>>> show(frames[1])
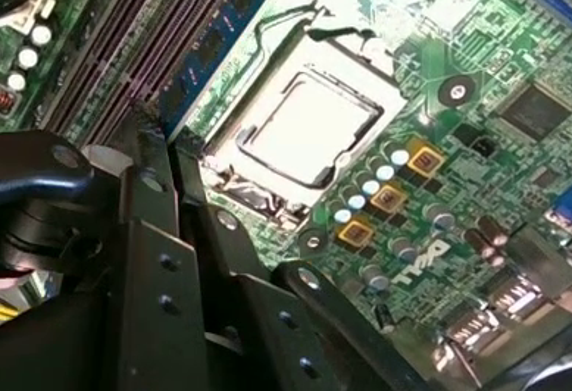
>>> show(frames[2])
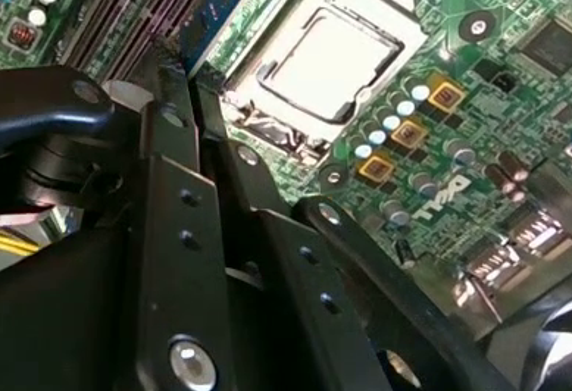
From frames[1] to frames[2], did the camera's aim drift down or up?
Down
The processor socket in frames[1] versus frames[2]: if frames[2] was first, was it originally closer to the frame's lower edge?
No
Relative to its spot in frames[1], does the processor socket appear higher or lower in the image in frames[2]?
Higher
